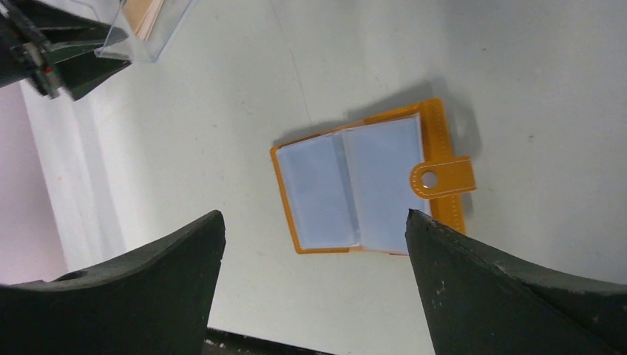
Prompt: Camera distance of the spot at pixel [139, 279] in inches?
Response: 3.0 in

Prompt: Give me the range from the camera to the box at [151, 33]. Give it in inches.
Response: 14.6 in

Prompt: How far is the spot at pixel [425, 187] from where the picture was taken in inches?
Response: 7.1 in

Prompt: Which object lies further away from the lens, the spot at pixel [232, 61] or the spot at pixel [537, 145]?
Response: The spot at pixel [232, 61]

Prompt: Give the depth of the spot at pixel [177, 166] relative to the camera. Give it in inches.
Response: 15.4 in

